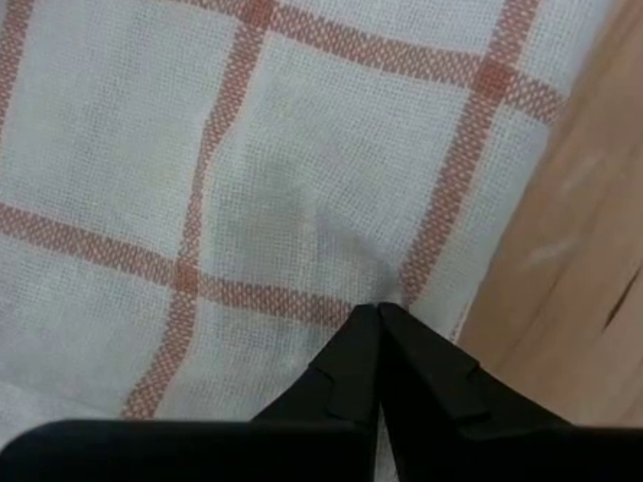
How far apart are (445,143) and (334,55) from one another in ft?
0.101

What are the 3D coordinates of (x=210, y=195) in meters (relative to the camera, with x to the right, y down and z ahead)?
(-0.025, -0.010, 0.105)

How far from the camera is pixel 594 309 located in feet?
0.333

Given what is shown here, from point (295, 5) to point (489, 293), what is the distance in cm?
7.6

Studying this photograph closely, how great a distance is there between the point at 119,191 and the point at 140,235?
0.45 inches

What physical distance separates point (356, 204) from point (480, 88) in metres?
0.036

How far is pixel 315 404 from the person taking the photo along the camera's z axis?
6.1 cm

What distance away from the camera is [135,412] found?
0.361ft

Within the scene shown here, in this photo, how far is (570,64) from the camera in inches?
3.80

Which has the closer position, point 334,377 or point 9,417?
point 334,377

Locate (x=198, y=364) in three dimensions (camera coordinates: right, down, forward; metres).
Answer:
(-0.029, 0.029, 0.109)

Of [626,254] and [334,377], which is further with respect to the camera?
[626,254]

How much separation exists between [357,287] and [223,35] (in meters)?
0.064

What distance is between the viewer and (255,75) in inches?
4.10

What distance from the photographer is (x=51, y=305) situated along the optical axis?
111 mm

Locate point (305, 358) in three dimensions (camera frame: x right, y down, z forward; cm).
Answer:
(-0.4, 2.7, 10.7)

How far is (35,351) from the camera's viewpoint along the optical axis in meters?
0.111

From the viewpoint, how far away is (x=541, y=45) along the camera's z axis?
0.096 m

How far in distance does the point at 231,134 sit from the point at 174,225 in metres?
0.025

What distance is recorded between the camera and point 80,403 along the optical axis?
11.1 cm

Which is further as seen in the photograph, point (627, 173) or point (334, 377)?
point (627, 173)
